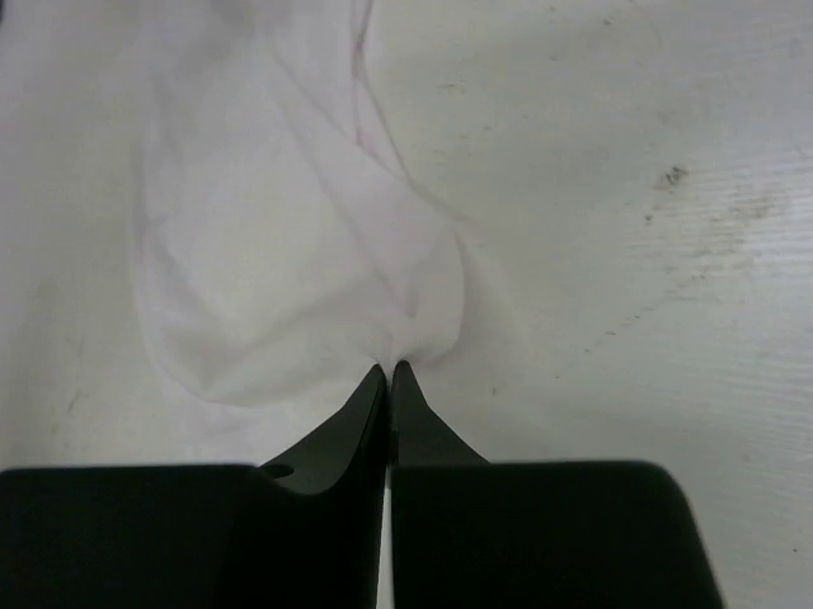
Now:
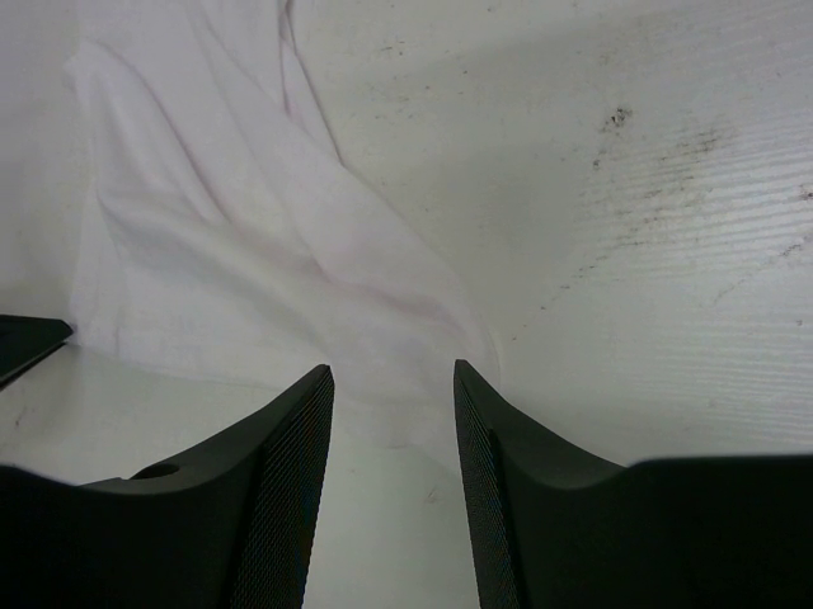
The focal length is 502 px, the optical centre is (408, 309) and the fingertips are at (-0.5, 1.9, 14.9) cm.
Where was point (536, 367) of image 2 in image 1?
[577, 405]
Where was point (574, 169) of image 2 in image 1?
[626, 221]
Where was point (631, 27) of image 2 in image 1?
[693, 89]
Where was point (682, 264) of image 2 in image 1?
[726, 323]
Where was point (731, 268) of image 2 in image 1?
[774, 331]
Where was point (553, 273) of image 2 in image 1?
[599, 319]
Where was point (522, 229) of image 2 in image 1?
[573, 273]
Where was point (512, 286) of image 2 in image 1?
[560, 327]
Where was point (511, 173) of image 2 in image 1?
[565, 218]
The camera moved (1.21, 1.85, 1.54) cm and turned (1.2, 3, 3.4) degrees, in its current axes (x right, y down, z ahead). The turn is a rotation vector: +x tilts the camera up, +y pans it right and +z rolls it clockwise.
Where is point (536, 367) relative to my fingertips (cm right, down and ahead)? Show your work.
Same point in image 1: (577, 405)
Lens distortion: small
Without the rotation = (577, 405) rotated by (-1.2, -3, -3.4) degrees = (554, 405)
Shift in y = 405 - 367 = 38 px
Pixels from centre = 405 - 309 = 96 px
Depth = (focal length * move down - pixels from centre * move ahead) / shift = (502 * 1.85 - 96 * 1.54) / 38 = (928.7 - 147.84) / 38 = 780.86 / 38 = 20.5 cm
Right of the camera = (x - centre x) * depth / focal length = (536 - 408) * 20.5 / 502 = 5.2 cm
Down from the camera = (y - centre y) * depth / focal length = (367 - 309) * 20.5 / 502 = 2.4 cm
Offset = (right, down, depth) - fingertips = (5.2, 2.4, 20.5) - (-0.5, 1.9, 14.9) = (5.7, 0.5, 5.6) cm
Between the fingers? no
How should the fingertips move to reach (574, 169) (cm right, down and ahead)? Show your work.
Same point in image 1: (626, 221)
Lens distortion: small
Without the rotation = (626, 221) rotated by (-1.2, -3, -3.4) degrees = (590, 222)
Shift in y = 222 - 169 = 53 px
Pixels from centre = 222 - 309 = -87 px
Depth = (focal length * move down - pixels from centre * move ahead) / shift = (502 * 1.85 - (-87) * 1.54) / 53 = (928.7 - (-133.98)) / 53 = 1062.68 / 53 = 20.1 cm
Right of the camera = (x - centre x) * depth / focal length = (574 - 408) * 20.1 / 502 = 6.6 cm
Down from the camera = (y - centre y) * depth / focal length = (169 - 309) * 20.1 / 502 = -5.6 cm
Offset = (right, down, depth) - fingertips = (6.6, -5.6, 20.1) - (-0.5, 1.9, 14.9) = (7.1, -7.5, 5.2) cm
Between the fingers? no
